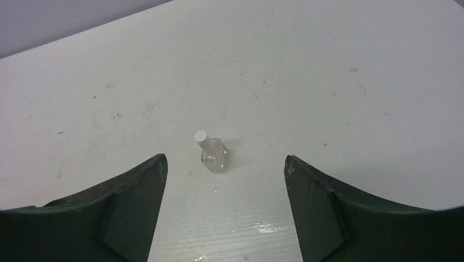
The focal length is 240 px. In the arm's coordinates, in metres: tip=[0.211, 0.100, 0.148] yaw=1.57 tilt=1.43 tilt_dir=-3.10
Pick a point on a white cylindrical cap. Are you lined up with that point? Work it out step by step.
White cylindrical cap: at (203, 140)
Spot straight below the gripper: (262, 213)
Offset right in the image ≈ -0.051 m
Offset up in the image ≈ 0.067 m
Image right, in the arm's axes = (cos(yaw), sin(yaw)) = (cos(1.57), sin(1.57)) = (0.001, 1.000)
Image up, in the arm's axes = (-sin(yaw), cos(yaw)) = (-1.000, 0.001)
Move = offset right × image right + offset up × image up = -0.051 × (0.001, 1.000) + 0.067 × (-1.000, 0.001) = (-0.067, -0.051) m
New position = tip + move = (0.211, 0.100) + (-0.067, -0.051) = (0.144, 0.049) m
Length of the move = √((-0.067)² + (-0.051)²) = 0.084 m
Lined up (within 0.02 m)? 0.084 ≥ 0.02, so no
